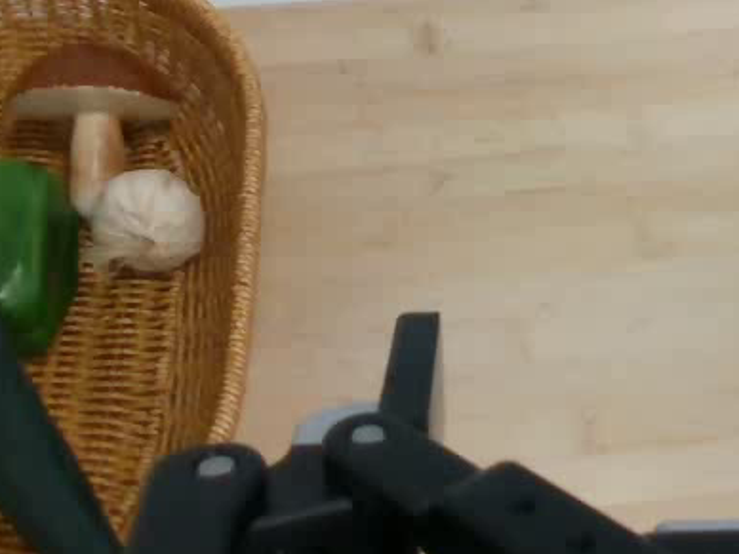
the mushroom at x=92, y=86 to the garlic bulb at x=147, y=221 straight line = 7.0 cm
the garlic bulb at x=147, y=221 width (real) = 4.8 cm
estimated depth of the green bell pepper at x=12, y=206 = 49.9 cm
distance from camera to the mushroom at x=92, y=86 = 53.5 cm
